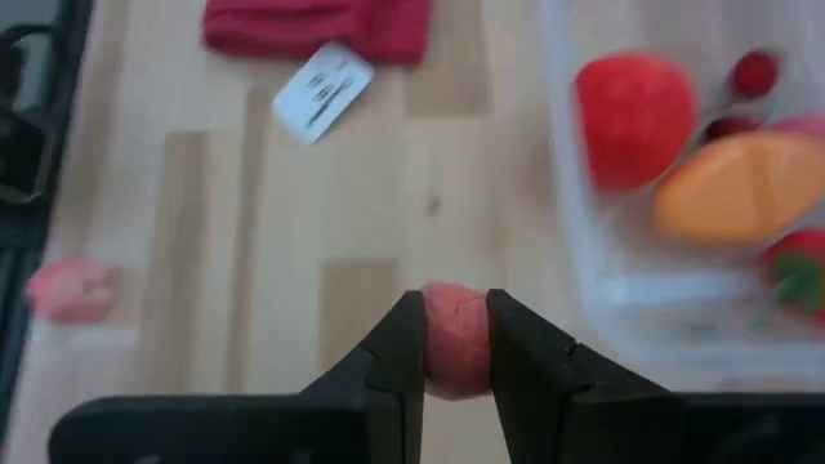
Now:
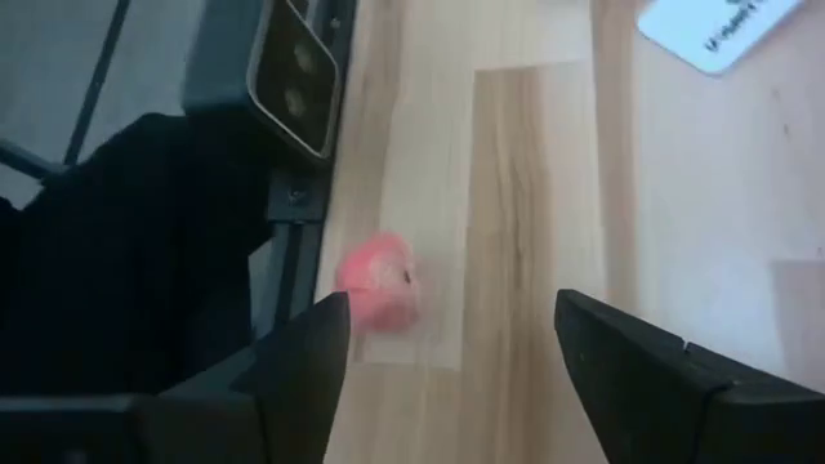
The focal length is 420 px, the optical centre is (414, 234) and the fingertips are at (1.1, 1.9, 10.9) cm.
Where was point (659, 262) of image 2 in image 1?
[265, 257]
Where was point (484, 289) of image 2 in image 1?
[158, 286]
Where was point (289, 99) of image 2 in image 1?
out of view
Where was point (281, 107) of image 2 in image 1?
out of view
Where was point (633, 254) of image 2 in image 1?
[251, 253]
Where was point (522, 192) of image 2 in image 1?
[190, 218]
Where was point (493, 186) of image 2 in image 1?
[170, 215]
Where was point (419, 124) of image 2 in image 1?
[123, 172]
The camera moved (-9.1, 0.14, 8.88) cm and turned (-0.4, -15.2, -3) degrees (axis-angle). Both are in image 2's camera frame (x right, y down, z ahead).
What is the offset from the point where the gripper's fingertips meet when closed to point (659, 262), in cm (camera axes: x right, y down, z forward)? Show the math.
Match in image 1: (265, 257)
Lens distortion: small
Without the rotation = (265, 257) rotated by (0.4, 15.2, 3) degrees = (381, 248)
Disparity in x = 381 - 659 = -278 px
Pixels from centre = 381 - 414 = -33 px
Depth = (focal length * move right - pixels from centre * move ahead) / disparity = (420 * (-9.1) - (-33) * 8.88) / (-278) = (-3822 - (-293.04)) / (-278) = -3528.96 / (-278) = 12.7 cm
Right of the camera = (x - centre x) * depth / focal length = (659 - 414) * 12.7 / 420 = 7.4 cm
Down from the camera = (y - centre y) * depth / focal length = (262 - 234) * 12.7 / 420 = 0.8 cm
From the fingertips = (right, down, depth) - fingertips = (7.4, 0.8, 12.7) - (1.1, 1.9, 10.9) = (6.3, -1.1, 1.8) cm
Between the fingers? no
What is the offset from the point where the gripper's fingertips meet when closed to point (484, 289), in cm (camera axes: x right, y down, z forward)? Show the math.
Match in image 1: (158, 286)
Lens distortion: small
Without the rotation = (158, 286) rotated by (0.4, 15.2, 3) degrees = (290, 268)
Disparity in x = 290 - 484 = -194 px
Pixels from centre = 290 - 414 = -124 px
Depth = (focal length * move right - pixels from centre * move ahead) / disparity = (420 * (-9.1) - (-124) * 8.88) / (-194) = (-3822 - (-1101.12)) / (-194) = -2720.88 / (-194) = 14.0 cm
Right of the camera = (x - centre x) * depth / focal length = (484 - 414) * 14.0 / 420 = 2.3 cm
Down from the camera = (y - centre y) * depth / focal length = (289 - 234) * 14.0 / 420 = 1.8 cm
From the fingertips = (right, down, depth) - fingertips = (2.3, 1.8, 14.0) - (1.1, 1.9, 10.9) = (1.2, -0.1, 3.1) cm
Between the fingers? no
